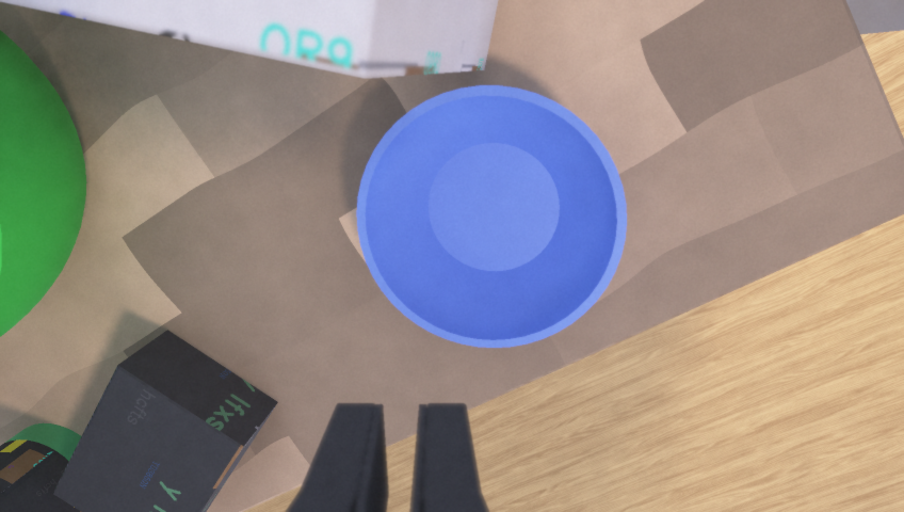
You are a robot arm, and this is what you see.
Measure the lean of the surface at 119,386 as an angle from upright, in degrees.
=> 90
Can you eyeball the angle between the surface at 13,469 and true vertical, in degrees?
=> 0
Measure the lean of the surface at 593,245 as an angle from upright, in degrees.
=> 35
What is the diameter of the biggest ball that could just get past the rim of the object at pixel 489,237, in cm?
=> 9.3
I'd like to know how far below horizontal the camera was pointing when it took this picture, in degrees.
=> 70
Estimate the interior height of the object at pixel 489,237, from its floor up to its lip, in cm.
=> 2.6
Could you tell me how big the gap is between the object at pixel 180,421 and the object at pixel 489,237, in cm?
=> 9.7
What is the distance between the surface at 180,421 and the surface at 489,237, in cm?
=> 15.7
